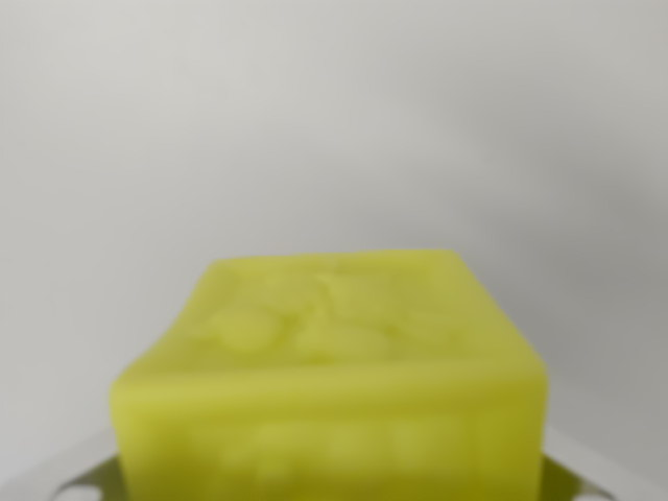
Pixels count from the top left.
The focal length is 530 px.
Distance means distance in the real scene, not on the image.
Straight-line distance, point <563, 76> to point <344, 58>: 14 centimeters.
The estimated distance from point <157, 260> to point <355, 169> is 15 centimeters.
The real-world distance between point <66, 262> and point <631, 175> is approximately 38 centimeters.
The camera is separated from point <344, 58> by 33 centimeters.
